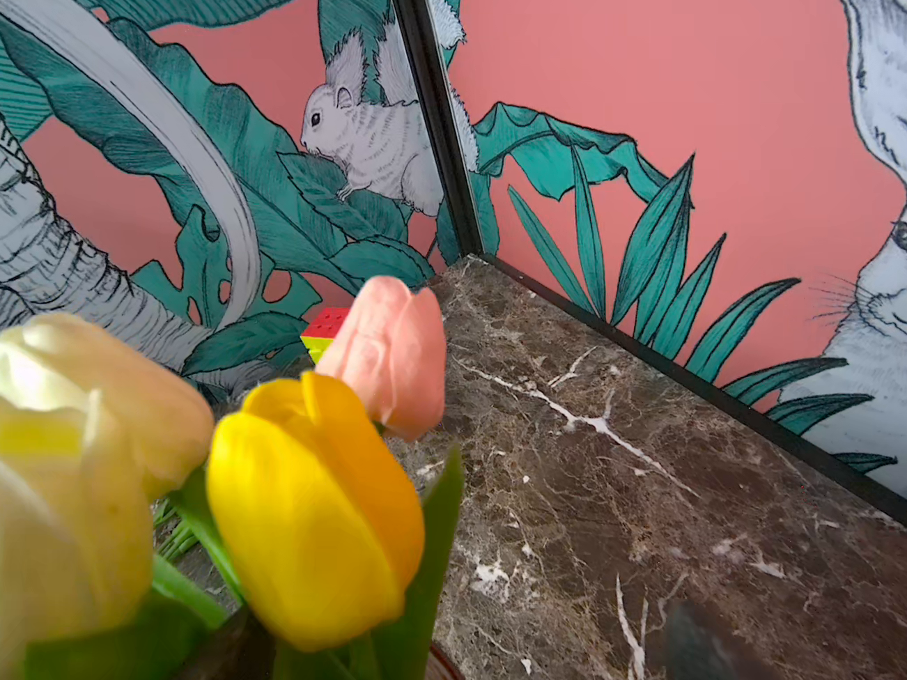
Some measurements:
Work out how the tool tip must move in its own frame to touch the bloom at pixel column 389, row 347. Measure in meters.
left by 0.020 m / up by 0.037 m / forward by 0.042 m

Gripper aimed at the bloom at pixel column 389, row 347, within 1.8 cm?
no

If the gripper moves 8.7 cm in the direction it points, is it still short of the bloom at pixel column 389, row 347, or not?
no

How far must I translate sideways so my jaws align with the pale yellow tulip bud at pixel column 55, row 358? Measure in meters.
left by 0.078 m

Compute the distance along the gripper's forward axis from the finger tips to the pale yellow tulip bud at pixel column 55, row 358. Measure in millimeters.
about 16 mm

